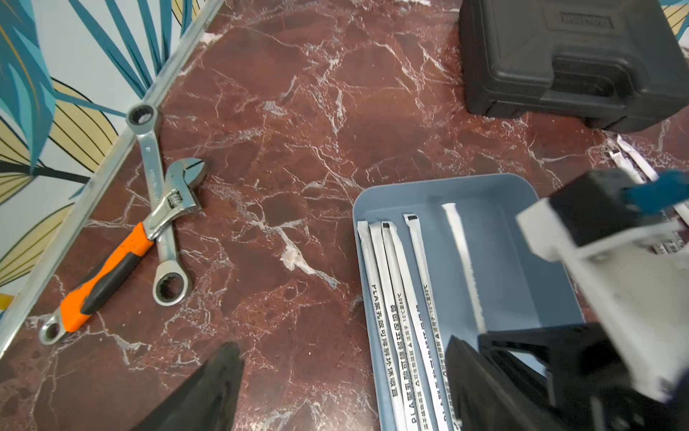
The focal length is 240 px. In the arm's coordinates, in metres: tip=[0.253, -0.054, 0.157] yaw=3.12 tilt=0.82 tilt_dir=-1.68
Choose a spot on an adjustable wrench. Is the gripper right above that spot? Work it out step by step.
Adjustable wrench: at (106, 277)
Where the gripper would land: (330, 325)
Offset right in the picture ~ -0.211 m
Offset up in the picture ~ 0.041 m
Picture right, in the arm's axes = (cos(yaw), sin(yaw)) = (cos(3.12), sin(3.12)) = (-1.000, 0.022)
Picture up, in the arm's axes = (-sin(yaw), cos(yaw)) = (-0.022, -1.000)
Move = offset right * picture right + offset up * picture up = -0.211 * (-1.000, 0.022) + 0.041 * (-0.022, -1.000) = (0.210, -0.046) m
Goal = tip + move = (0.253, -0.054) + (0.210, -0.046) = (0.463, -0.100) m
Length of the move = sqrt(0.210**2 + (-0.046)**2) = 0.215 m
Lined up (within 0.02 m)? 0.215 >= 0.02, so no
